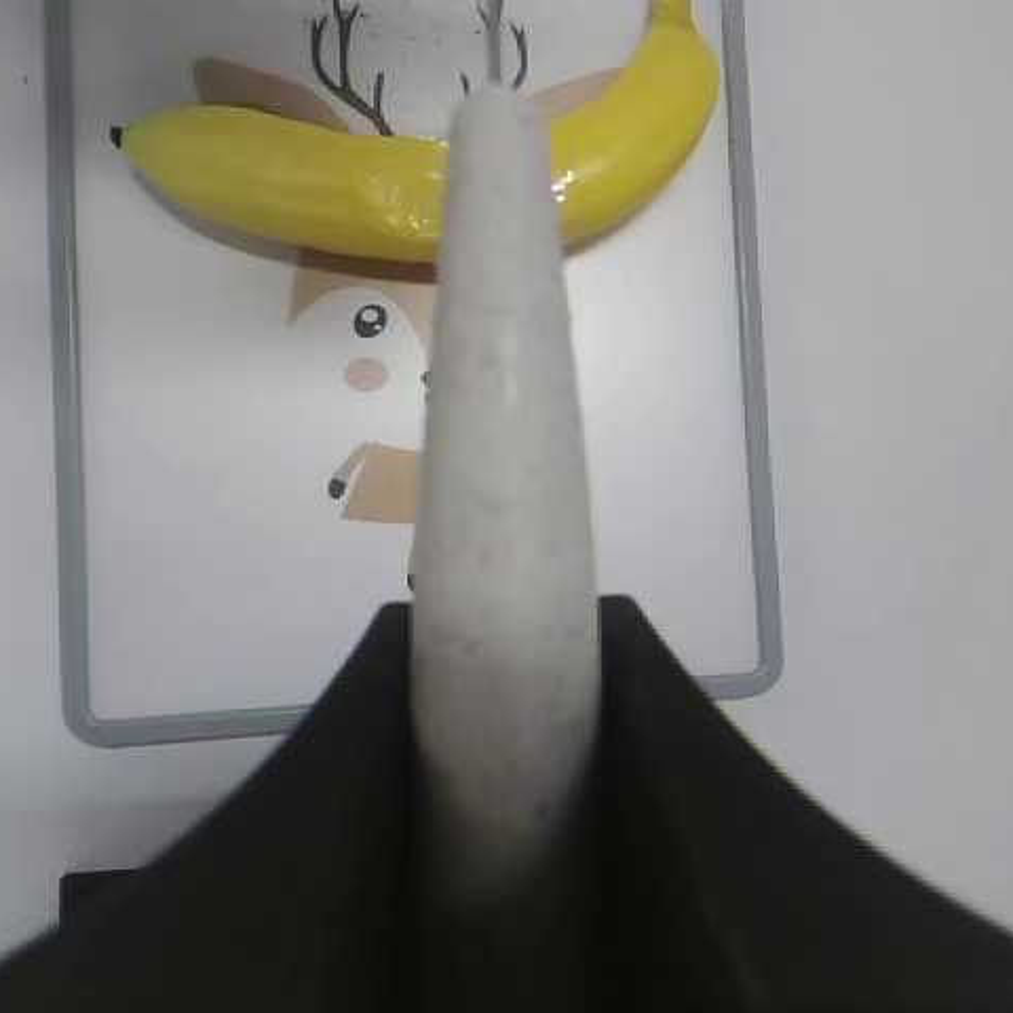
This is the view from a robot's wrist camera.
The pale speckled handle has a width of seventeen millimetres.
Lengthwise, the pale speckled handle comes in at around eighty-four millimetres.
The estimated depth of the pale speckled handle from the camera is one hundred one millimetres.
